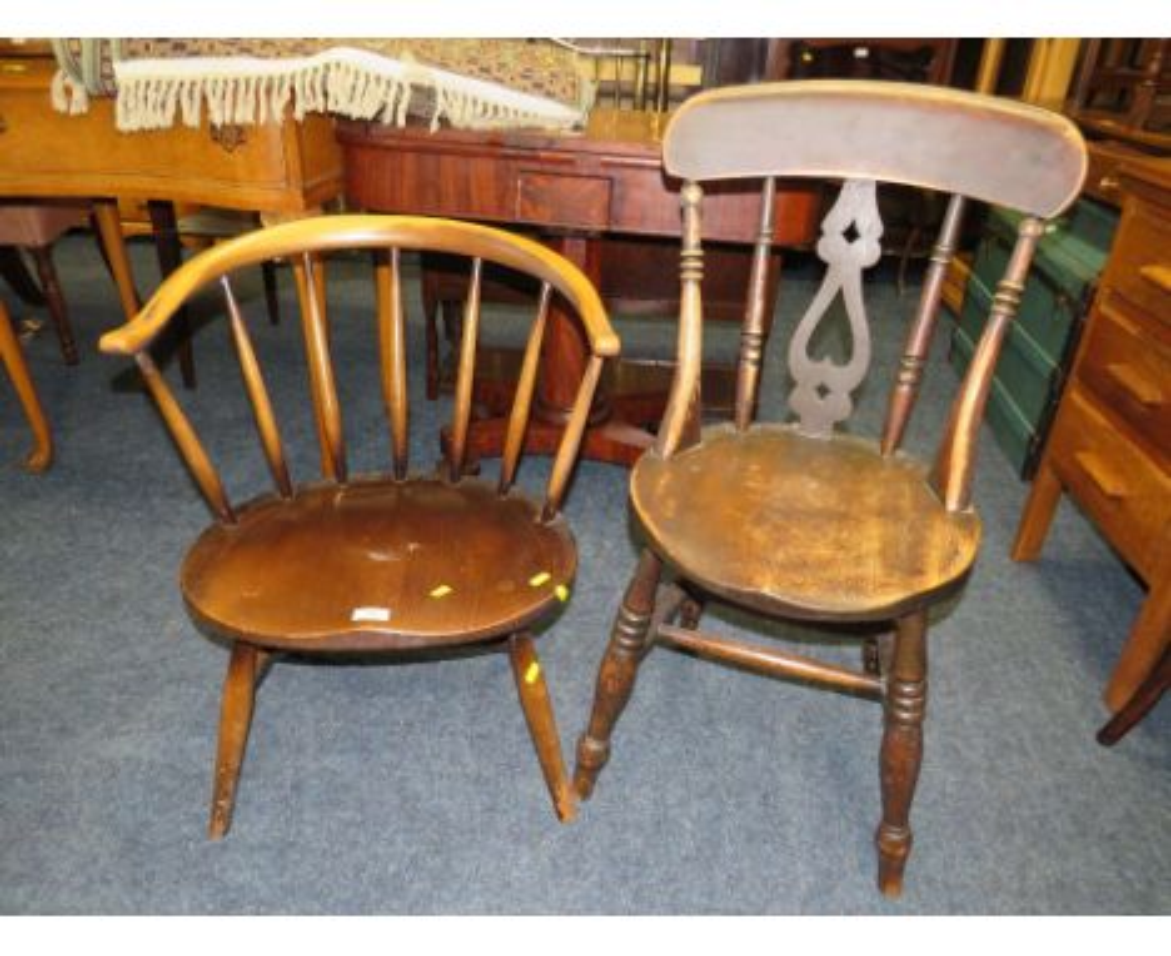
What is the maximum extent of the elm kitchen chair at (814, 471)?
About 2.8 ft
